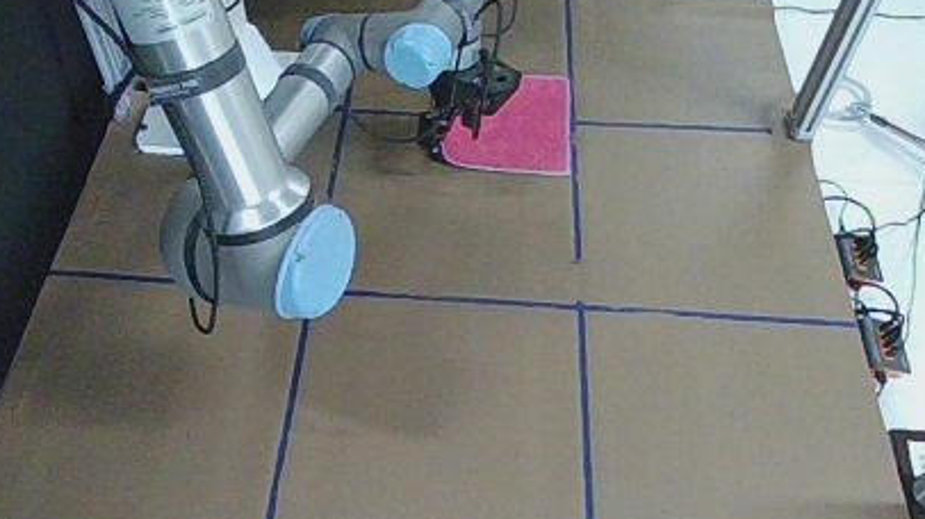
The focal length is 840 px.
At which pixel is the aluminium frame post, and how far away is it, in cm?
(844, 37), 126.3 cm
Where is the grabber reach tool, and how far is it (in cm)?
(848, 101), 162.6 cm
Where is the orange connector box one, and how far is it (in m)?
(860, 253), 1.372 m
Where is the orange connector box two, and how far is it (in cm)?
(880, 328), 129.5 cm
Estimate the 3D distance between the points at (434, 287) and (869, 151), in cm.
92.2
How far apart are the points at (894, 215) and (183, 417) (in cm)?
125.1
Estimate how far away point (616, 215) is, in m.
1.34
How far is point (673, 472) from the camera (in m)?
1.08
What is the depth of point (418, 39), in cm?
103.8
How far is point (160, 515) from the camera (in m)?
1.05
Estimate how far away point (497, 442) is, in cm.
110.8
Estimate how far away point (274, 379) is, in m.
1.16
